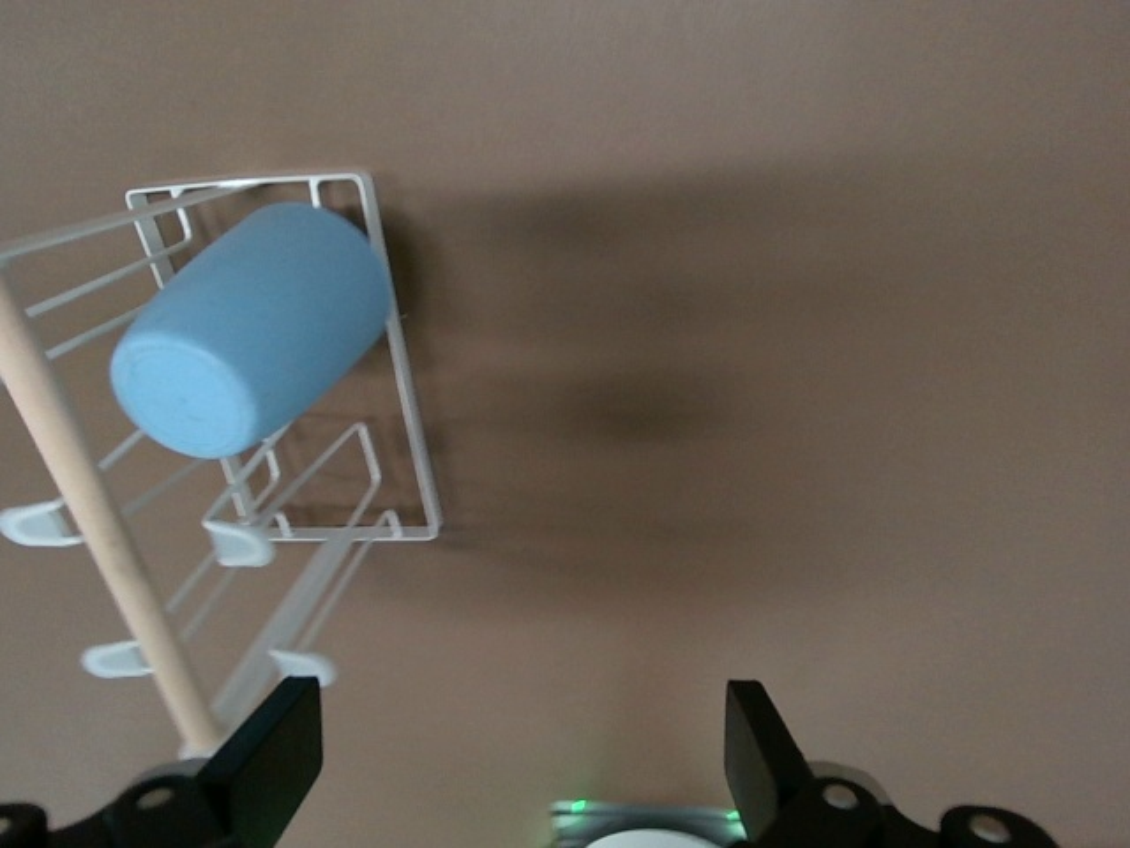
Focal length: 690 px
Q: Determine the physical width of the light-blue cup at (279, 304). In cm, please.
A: Maybe 7.2 centimeters.
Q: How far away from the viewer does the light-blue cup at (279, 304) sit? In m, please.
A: Looks like 0.269 meters.
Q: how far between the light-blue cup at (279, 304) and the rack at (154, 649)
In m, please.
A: Estimated: 0.153 meters.
